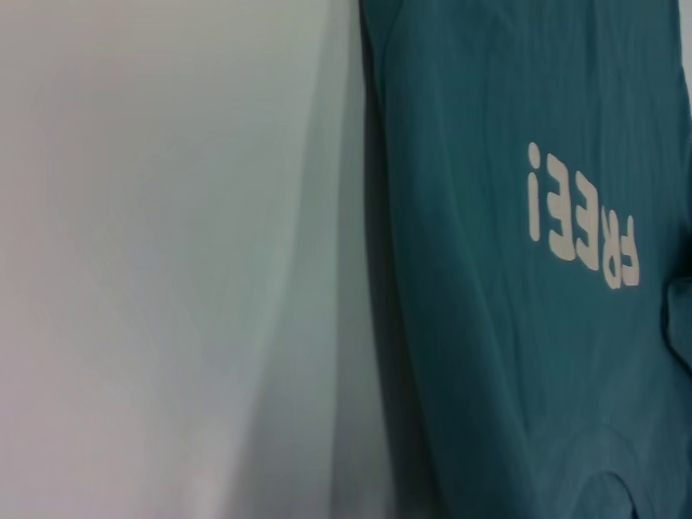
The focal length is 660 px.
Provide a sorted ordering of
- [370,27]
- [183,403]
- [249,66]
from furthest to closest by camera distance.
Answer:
1. [370,27]
2. [249,66]
3. [183,403]

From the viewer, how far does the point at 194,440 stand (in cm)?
15.1

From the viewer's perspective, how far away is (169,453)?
0.14m

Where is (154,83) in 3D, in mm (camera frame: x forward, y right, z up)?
(153, -43, 42)

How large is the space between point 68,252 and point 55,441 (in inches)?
1.44

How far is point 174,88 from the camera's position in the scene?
0.518 ft

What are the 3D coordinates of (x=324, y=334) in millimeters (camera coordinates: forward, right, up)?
(190, -4, -20)

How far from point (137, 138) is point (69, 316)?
43 mm

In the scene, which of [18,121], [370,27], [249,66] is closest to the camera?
[18,121]

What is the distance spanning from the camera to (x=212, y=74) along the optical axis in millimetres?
168

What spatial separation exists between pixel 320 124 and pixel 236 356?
0.08m

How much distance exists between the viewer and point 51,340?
0.418ft

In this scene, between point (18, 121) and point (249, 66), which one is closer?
point (18, 121)

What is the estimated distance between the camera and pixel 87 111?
0.14m

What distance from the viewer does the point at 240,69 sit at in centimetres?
17.6

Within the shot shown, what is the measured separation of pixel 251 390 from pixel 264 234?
41mm

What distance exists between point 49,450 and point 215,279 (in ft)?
0.17

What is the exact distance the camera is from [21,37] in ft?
0.43

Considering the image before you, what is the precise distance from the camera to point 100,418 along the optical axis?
0.13m

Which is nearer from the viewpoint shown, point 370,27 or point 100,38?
point 100,38

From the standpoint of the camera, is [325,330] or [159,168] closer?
[159,168]

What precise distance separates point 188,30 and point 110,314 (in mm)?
74

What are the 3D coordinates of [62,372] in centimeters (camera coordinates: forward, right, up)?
(12.9, -5.3, -2.1)
